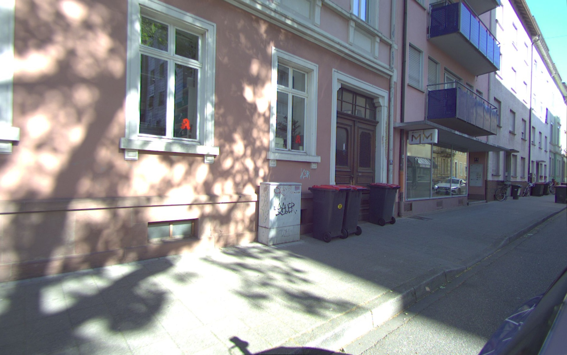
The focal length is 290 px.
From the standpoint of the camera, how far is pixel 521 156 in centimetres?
2051

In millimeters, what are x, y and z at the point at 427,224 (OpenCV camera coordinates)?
(4003, 1300, 7941)

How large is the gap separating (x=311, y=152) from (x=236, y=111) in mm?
2097

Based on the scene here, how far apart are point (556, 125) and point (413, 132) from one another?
35565 mm

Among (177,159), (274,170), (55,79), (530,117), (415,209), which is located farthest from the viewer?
(530,117)

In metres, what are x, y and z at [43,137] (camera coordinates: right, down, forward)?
(-2.79, -0.41, 3.47)

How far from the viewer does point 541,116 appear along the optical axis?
83.4 feet

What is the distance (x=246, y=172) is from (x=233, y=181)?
31cm

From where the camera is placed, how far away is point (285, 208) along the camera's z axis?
5417 millimetres

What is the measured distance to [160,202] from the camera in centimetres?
427

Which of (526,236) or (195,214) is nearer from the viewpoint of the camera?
(195,214)

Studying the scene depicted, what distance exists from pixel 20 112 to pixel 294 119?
4756 mm

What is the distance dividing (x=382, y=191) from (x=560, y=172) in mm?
38394

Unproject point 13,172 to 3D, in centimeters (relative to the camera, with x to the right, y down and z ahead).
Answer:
(-298, -1, 329)

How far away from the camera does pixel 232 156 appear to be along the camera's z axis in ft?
16.9

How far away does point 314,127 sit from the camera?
6.52m

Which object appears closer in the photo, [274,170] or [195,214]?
[195,214]

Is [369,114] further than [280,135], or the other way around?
[369,114]

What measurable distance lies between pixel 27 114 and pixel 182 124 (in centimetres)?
261

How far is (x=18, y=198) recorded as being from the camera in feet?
10.7

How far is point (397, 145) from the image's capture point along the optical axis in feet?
29.6

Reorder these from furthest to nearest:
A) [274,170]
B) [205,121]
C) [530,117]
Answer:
[530,117], [274,170], [205,121]

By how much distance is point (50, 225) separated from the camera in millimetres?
3448
